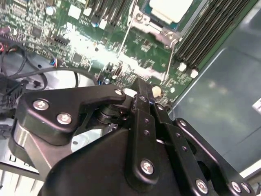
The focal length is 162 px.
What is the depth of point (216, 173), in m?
0.093
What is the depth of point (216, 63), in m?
0.214
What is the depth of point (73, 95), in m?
0.091
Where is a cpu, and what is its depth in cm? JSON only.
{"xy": [171, 8], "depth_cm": 18.8}
